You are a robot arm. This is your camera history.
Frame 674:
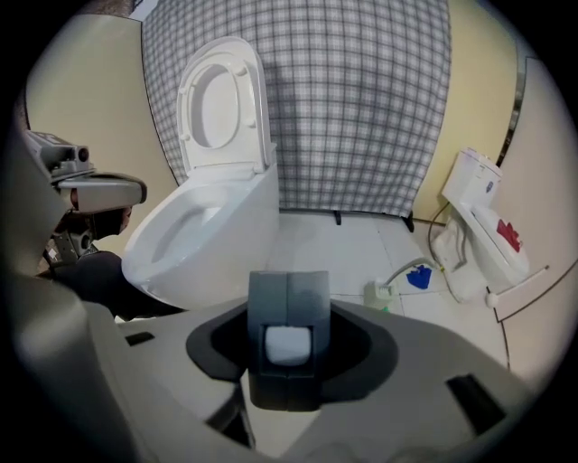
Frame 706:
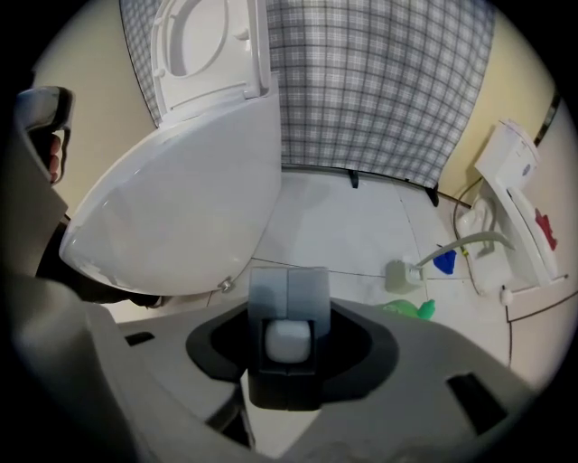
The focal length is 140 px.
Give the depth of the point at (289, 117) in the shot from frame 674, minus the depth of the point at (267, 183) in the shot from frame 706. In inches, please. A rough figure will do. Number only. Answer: 4
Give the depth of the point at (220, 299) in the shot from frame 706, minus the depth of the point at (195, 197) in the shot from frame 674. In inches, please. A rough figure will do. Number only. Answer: -3
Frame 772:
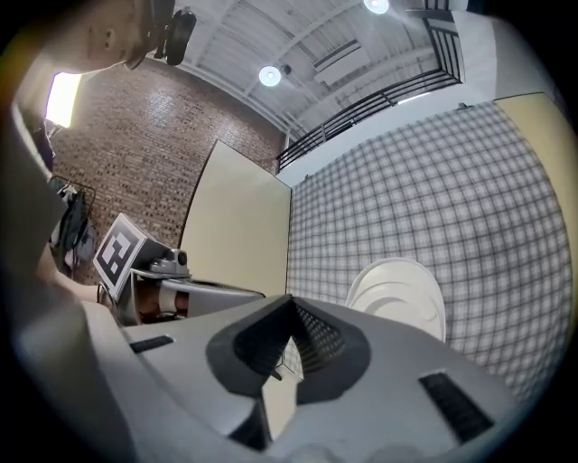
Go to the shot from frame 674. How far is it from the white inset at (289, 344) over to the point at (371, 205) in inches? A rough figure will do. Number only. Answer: 38
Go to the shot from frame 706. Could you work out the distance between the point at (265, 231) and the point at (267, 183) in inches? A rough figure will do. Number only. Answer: 8
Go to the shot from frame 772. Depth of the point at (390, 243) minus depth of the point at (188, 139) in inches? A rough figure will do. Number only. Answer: -51
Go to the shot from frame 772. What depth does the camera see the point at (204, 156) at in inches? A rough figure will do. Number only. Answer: 83
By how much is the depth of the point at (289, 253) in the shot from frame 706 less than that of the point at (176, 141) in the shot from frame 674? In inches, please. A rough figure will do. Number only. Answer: 9
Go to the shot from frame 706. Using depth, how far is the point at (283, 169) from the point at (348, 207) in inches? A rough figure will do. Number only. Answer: 17
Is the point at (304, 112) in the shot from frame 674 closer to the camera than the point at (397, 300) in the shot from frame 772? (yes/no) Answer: no
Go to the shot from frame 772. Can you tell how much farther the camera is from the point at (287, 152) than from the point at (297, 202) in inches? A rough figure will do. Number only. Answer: 81
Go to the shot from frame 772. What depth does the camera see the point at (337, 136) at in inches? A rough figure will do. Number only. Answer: 76
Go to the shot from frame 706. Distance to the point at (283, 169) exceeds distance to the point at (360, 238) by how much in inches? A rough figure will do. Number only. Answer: 10
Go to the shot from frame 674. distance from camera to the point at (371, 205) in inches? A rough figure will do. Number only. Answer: 33
